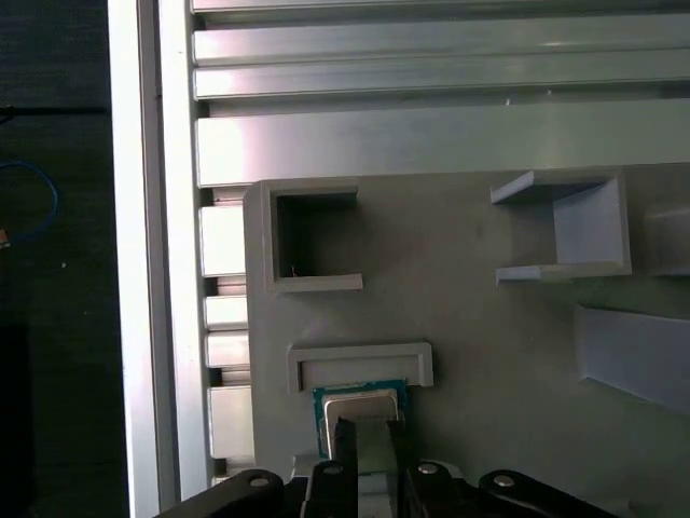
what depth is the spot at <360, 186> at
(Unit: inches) roughly 7.3 in
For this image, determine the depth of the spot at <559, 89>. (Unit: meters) roughly 0.195 m
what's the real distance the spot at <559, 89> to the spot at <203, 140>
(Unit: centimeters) roughly 16.4 cm
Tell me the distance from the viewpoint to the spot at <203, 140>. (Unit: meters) roughly 0.189 m
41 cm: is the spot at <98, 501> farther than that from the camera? yes
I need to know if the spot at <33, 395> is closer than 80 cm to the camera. no
